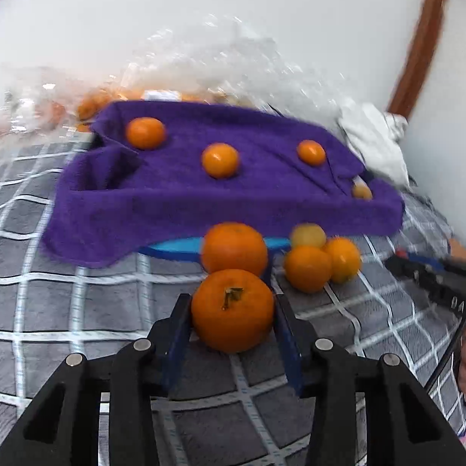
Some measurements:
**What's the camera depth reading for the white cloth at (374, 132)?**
13.1 inches

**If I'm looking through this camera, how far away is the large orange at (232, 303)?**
4.1 inches

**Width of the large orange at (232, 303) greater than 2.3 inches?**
No

